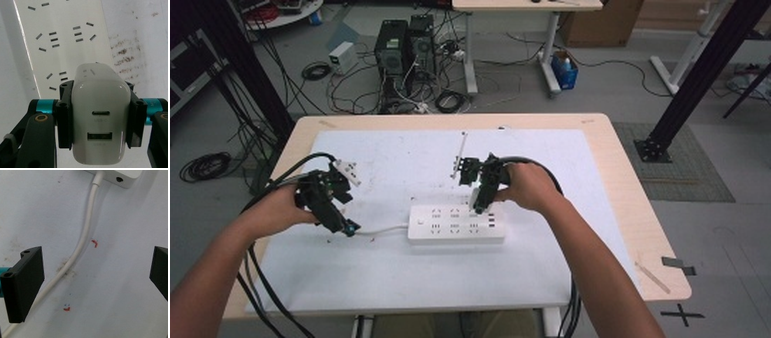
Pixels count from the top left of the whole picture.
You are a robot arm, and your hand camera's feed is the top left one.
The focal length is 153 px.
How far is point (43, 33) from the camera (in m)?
0.15
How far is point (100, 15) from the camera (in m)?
0.16
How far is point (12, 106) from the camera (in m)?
0.19
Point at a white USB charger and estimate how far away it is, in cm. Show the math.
Location: (100, 118)
Edges: (73, 114), (127, 114)
Size in the image = 127 - 73 = 54 px
Actual size ~ 2.9 cm
Distance from the camera = focal length * actual size / size in the image = 153 * 2.9 / 54 = 8.2 cm
